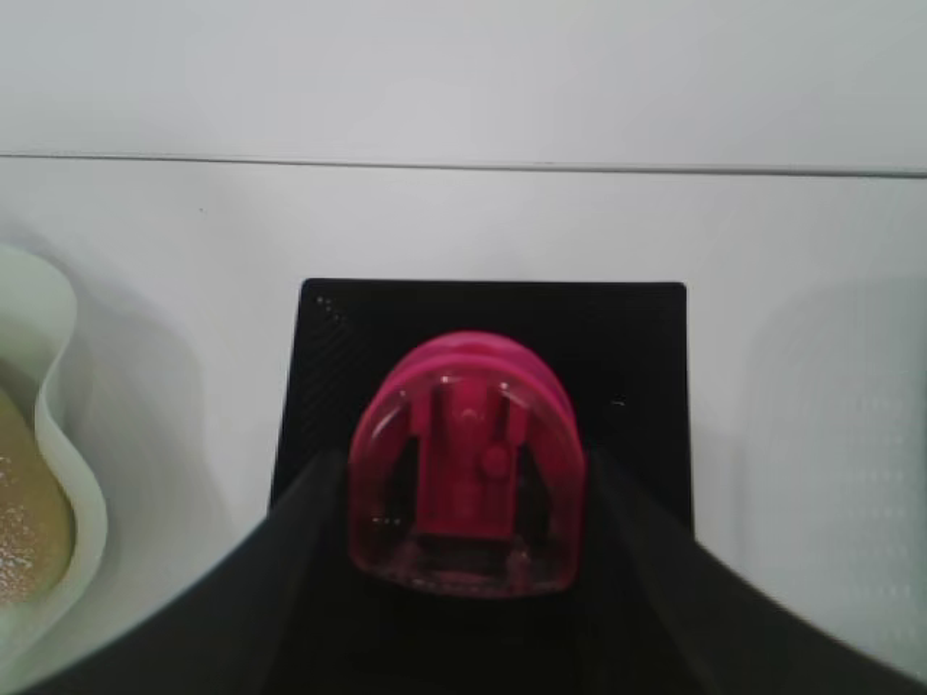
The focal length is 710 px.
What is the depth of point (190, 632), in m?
0.070
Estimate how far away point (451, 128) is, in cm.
27.0
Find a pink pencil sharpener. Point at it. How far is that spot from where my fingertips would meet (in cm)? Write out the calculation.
Where the fingertips would meet: at (459, 468), depth ≈ 12.1 cm
Pink pencil sharpener: at (467, 464), depth ≈ 10.8 cm
Forward = object depth - fingertip depth = 10.8 - 12.1 = -1.3 cm
Right of the fingertips ≈ 0.1 cm
Down from the fingertips ≈ -0.3 cm
Distance = √(forward² + right² + down²) = √((-1.3)² + 0.1² + (-0.3)²) = 1.3 cm
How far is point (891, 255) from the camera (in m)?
0.234
